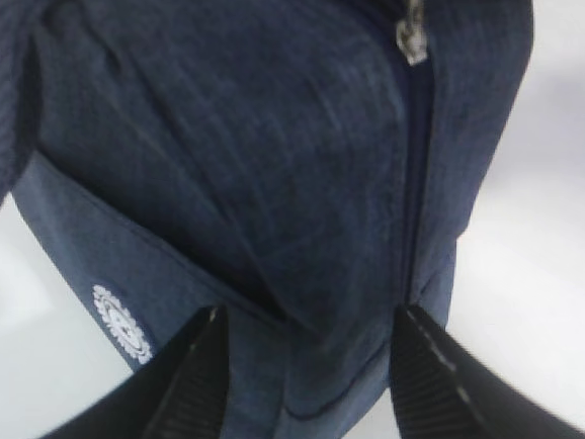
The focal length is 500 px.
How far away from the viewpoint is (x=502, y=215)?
29.5cm

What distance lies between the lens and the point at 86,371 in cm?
26.4

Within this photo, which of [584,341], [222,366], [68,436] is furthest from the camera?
[584,341]

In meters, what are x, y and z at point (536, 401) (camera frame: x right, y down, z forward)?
(0.118, 0.088, 0.243)

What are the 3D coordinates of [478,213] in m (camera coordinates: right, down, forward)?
(0.111, -0.003, 0.296)

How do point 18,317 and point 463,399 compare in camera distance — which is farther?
point 18,317

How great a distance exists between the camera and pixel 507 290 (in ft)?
0.892

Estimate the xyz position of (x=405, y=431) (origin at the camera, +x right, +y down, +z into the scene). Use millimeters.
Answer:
(24, 45, 107)

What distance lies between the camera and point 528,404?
0.078 metres

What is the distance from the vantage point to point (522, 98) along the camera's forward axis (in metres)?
0.340

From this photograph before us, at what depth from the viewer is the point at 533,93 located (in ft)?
1.121

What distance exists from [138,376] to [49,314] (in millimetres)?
225

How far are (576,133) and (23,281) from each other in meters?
0.352

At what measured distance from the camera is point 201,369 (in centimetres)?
9.5

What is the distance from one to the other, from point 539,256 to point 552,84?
137 mm

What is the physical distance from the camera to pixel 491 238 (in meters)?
0.288

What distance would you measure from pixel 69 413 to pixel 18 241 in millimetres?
112

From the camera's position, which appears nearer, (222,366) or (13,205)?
(222,366)

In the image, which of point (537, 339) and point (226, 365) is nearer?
point (226, 365)

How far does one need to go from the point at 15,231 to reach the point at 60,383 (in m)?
0.104

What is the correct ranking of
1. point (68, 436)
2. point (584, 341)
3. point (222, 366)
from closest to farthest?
1. point (68, 436)
2. point (222, 366)
3. point (584, 341)

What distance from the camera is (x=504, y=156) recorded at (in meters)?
0.316

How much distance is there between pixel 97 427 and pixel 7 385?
233mm
